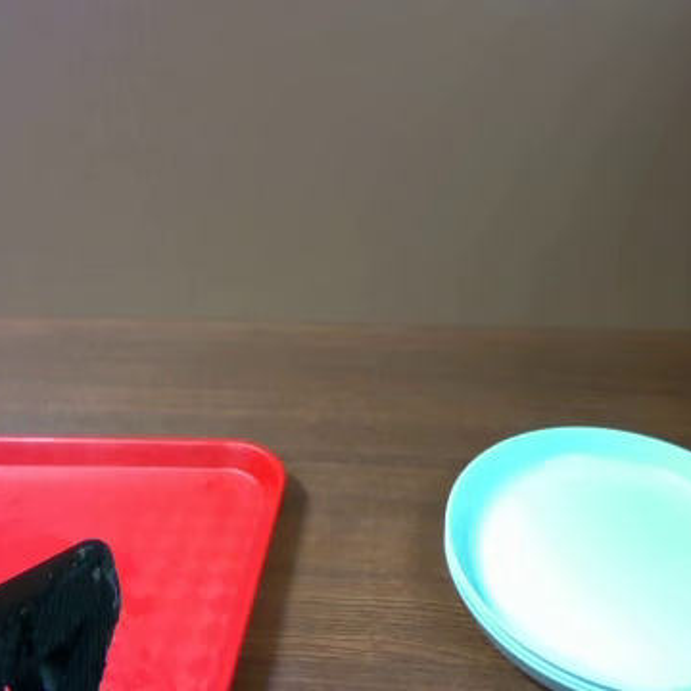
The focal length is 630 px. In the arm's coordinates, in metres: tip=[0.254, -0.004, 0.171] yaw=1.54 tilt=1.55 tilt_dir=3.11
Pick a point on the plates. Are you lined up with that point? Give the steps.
Plates: at (634, 548)
Where the gripper would land, going straight down: below the picture
Gap right in the picture ≈ 0.125 m
Gap up in the picture ≈ 0.192 m
Picture right, in the arm's axes = (cos(yaw), sin(yaw)) = (cos(1.54), sin(1.54)) = (0.031, 1.000)
Picture up, in the arm's axes = (-sin(yaw), cos(yaw)) = (-1.000, 0.031)
Move = gap right * picture right + gap up * picture up = 0.125 * (0.031, 1.000) + 0.192 * (-1.000, 0.031) = (-0.188, 0.131) m
New position = tip + move = (0.254, -0.004) + (-0.188, 0.131) = (0.066, 0.127) m
Distance to move = sqrt((-0.188)^2 + 0.131^2) = 0.229 m
Lined up (within 0.02 m)? 0.229 >= 0.02, so no
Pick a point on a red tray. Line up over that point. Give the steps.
Red tray: at (37, 509)
Where the gripper would land, going straight down: below the picture
Gap right in the picture ≈ -0.224 m
Gap up in the picture ≈ 0.220 m
Picture right, in the arm's axes = (cos(yaw), sin(yaw)) = (cos(1.54), sin(1.54)) = (0.031, 1.000)
Picture up, in the arm's axes = (-sin(yaw), cos(yaw)) = (-1.000, 0.031)
Move = gap right * picture right + gap up * picture up = -0.224 * (0.031, 1.000) + 0.220 * (-1.000, 0.031) = (-0.227, -0.217) m
New position = tip + move = (0.254, -0.004) + (-0.227, -0.217) = (0.027, -0.221) m
Distance to move = sqrt((-0.227)^2 + (-0.217)^2) = 0.314 m
Lined up already (within 0.02 m)? 0.314 >= 0.02, so no
